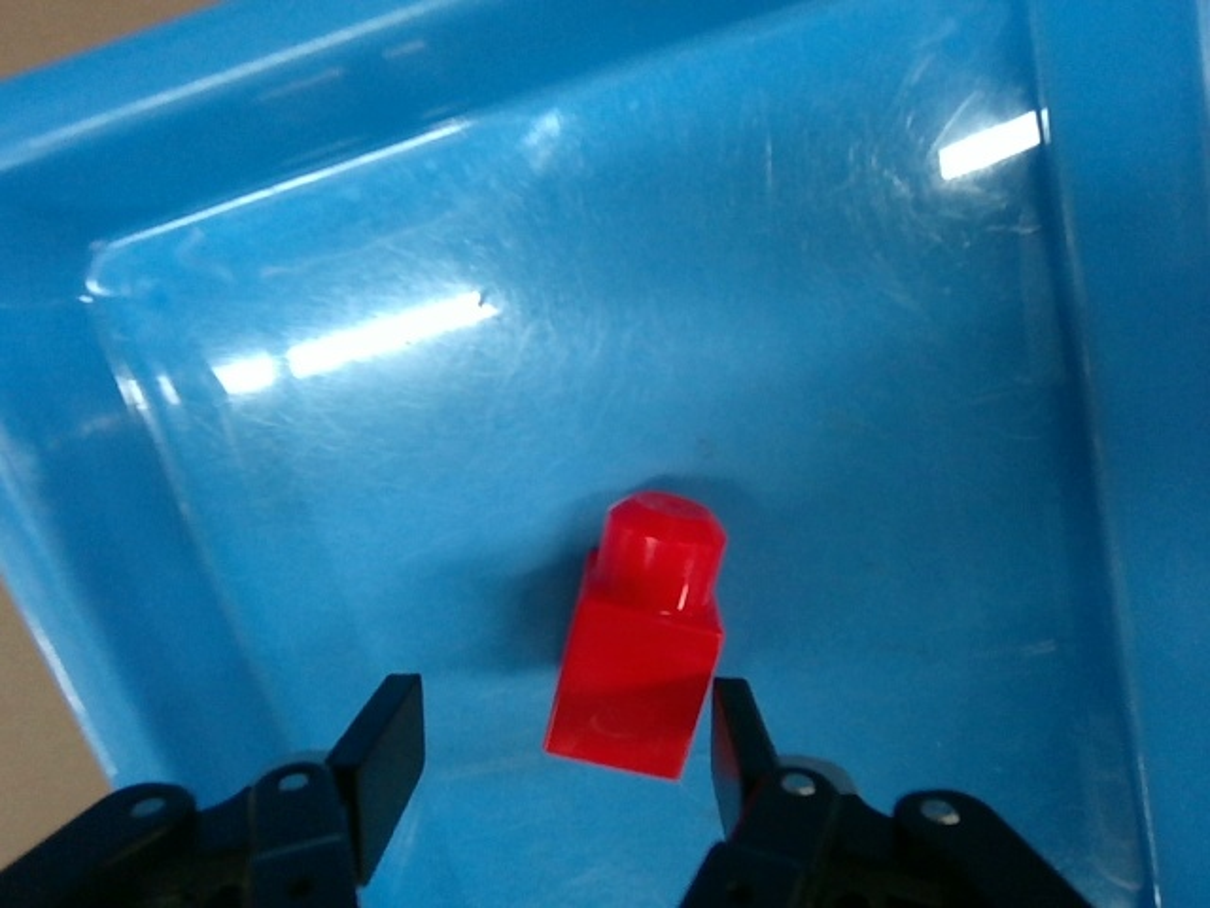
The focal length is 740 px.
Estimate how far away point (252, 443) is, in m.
0.175
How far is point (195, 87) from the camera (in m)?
0.134
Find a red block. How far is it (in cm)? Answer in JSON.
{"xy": [638, 634], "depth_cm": 15.3}
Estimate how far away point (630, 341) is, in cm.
16.6
